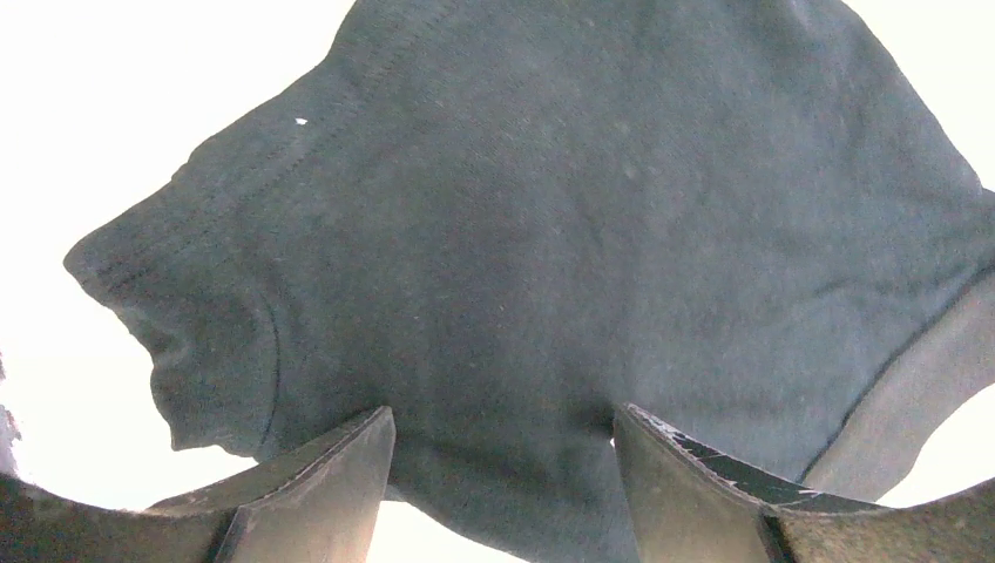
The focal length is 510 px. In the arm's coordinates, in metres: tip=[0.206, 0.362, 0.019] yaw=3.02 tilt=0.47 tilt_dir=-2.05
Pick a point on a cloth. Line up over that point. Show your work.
Cloth: pixel (579, 205)
Spot straight below the gripper: (497, 409)
Error right in the picture ≈ 0.023 m
Error up in the picture ≈ 0.058 m
Picture right, in the arm's axes = (cos(yaw), sin(yaw)) = (cos(3.02), sin(3.02)) = (-0.993, 0.121)
Picture up, in the arm's axes = (-sin(yaw), cos(yaw)) = (-0.121, -0.993)
Move = error right * picture right + error up * picture up = 0.023 * (-0.993, 0.121) + 0.058 * (-0.121, -0.993) = (-0.030, -0.055) m
Target = tip + move = (0.206, 0.362) + (-0.030, -0.055) = (0.176, 0.307) m
Length of the move = sqrt((-0.030)^2 + (-0.055)^2) = 0.063 m
Lined up before the move (within 0.02 m)? 0.063 >= 0.02, so no
